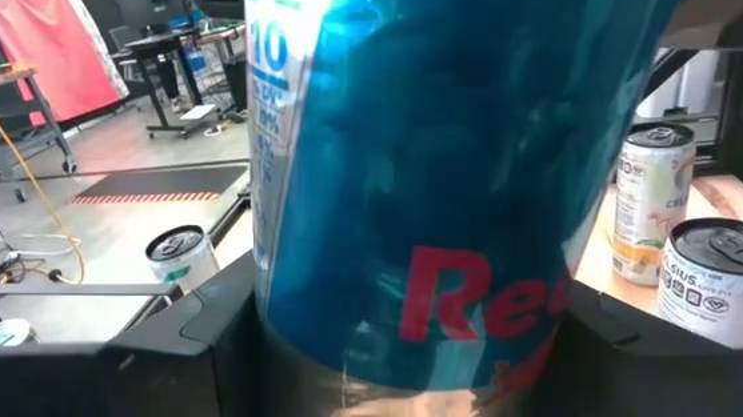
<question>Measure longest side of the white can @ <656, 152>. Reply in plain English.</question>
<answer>It's 0.16 meters long.</answer>
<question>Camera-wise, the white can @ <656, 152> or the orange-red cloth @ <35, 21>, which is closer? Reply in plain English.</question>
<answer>Closer: the white can</answer>
